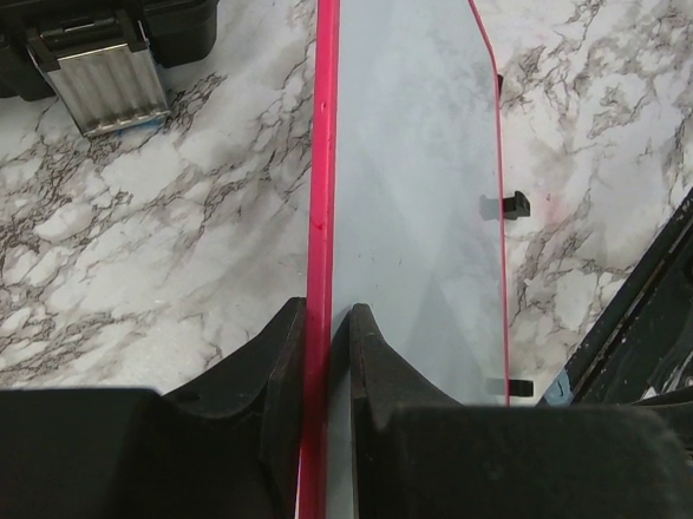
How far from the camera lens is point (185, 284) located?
340 millimetres

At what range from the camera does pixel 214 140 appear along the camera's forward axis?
362 mm

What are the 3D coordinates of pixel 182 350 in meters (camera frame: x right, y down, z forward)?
(-0.118, 0.066, 0.332)

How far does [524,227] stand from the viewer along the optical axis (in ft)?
1.354

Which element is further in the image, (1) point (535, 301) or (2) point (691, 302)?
(2) point (691, 302)

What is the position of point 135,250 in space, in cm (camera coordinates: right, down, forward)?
(-15.5, -0.6, 33.6)

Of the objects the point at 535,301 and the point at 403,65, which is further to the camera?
the point at 535,301

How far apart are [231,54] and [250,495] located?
0.379 m

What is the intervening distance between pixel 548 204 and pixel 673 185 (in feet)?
0.488

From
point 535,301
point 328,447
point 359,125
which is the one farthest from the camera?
point 535,301

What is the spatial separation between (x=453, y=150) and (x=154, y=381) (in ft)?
0.837

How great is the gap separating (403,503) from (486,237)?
31.8cm

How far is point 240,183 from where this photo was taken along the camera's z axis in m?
0.361

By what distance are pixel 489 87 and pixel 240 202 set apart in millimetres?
229

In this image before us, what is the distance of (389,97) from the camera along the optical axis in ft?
0.615

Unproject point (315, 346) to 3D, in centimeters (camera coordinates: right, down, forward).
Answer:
(-0.8, 2.4, 12.6)

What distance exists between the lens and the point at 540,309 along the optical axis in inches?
15.85

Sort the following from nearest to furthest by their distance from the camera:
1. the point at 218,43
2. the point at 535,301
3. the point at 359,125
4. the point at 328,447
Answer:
the point at 328,447, the point at 359,125, the point at 218,43, the point at 535,301

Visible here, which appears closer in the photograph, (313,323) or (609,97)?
(313,323)

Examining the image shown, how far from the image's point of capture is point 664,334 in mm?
428

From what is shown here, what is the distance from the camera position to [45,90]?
0.325 metres

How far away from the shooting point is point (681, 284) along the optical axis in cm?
44.2

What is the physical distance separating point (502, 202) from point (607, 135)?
0.153 m
